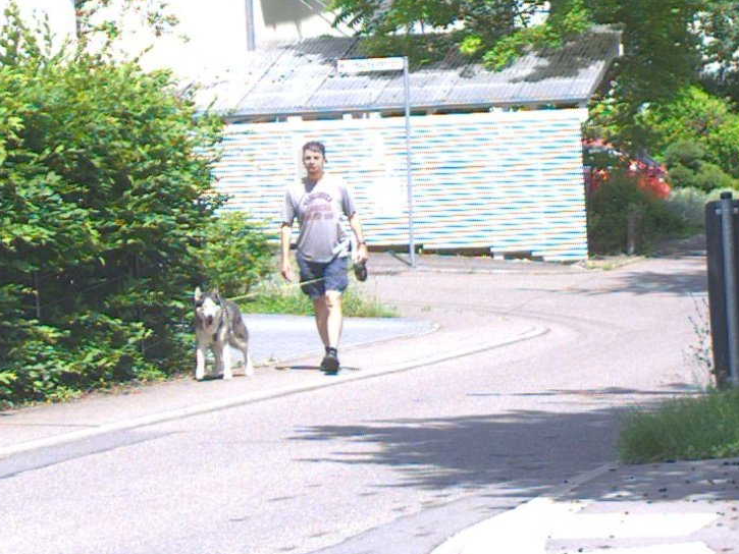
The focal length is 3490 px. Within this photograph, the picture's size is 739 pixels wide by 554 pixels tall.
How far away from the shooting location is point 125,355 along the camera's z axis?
82.0 ft

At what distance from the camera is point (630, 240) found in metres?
51.7

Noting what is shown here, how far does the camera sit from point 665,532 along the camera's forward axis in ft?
43.1

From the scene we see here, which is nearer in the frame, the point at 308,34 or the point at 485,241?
the point at 485,241

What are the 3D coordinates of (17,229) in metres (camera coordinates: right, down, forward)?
(-2.22, -0.30, 22.01)

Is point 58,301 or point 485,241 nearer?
point 58,301

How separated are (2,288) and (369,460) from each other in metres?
3.87

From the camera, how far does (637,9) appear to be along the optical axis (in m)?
48.4

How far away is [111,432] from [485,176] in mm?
27641

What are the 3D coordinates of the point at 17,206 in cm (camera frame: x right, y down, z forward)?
(-223, -44, 2216)

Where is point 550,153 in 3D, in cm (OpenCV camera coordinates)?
(245, -166, 4736)

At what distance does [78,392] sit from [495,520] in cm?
955

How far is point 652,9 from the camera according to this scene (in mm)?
52524

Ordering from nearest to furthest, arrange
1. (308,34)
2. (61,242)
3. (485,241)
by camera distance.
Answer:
1. (61,242)
2. (485,241)
3. (308,34)

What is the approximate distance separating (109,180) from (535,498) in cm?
976

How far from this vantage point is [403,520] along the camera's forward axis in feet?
48.3

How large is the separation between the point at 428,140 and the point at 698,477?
32326 millimetres

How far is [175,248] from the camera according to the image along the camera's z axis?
2614 cm

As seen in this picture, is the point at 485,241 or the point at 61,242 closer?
the point at 61,242

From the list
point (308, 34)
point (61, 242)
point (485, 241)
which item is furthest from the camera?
point (308, 34)

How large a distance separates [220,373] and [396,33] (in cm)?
2480

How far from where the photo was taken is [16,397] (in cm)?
2272

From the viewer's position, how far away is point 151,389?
24.8 metres
